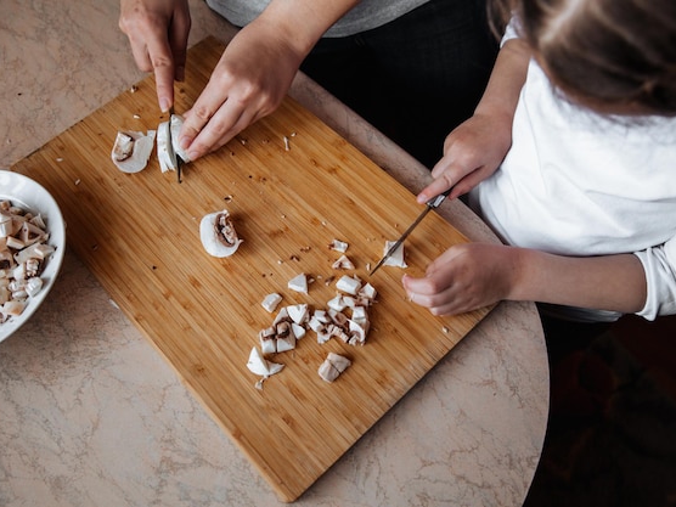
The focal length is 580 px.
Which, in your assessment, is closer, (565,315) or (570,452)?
(565,315)

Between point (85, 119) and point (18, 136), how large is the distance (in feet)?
0.38

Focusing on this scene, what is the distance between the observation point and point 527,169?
902 millimetres

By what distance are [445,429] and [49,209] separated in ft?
2.02

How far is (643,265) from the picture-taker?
0.84 metres

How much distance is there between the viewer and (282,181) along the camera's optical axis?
2.95 ft

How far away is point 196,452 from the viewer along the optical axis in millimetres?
727

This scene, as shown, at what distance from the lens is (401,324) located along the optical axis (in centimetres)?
80

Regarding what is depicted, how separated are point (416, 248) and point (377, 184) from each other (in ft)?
0.39

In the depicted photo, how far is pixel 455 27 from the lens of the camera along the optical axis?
1154 millimetres

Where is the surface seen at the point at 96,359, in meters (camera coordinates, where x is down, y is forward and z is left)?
(0.14, 0.78, 0.32)

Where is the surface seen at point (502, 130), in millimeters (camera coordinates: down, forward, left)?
(-199, 950, -267)

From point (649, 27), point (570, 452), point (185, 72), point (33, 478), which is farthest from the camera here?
point (570, 452)

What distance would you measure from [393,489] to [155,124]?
65cm

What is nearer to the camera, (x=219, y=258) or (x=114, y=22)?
(x=219, y=258)

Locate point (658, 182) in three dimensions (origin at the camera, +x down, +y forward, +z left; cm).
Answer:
(-9, 77, -42)

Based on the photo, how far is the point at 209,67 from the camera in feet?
3.26

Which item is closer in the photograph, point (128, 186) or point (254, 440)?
point (254, 440)

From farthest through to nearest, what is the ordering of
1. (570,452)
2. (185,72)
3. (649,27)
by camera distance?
(570,452), (185,72), (649,27)

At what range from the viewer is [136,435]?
0.73m

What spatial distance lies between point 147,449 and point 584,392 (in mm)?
1242

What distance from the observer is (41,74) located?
100 centimetres

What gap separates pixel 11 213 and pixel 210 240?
0.90 feet
